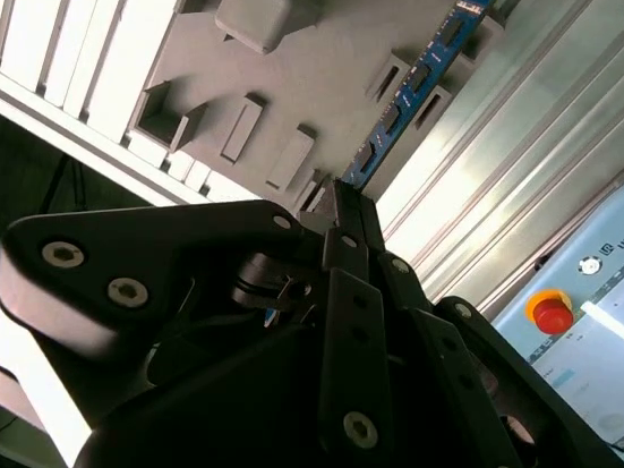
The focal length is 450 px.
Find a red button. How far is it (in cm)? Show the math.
Position in the image: (552, 315)
Edges: (553, 299), (553, 333)
Size in the image = 333 - 299 = 34 px
Real size ≈ 2.9 cm
Depth = focal length × real size / size in the image = 450 × 2.9 / 34 = 38.4 cm
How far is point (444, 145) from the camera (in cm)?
35.9
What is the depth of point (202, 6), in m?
0.319
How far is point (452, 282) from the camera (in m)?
0.420
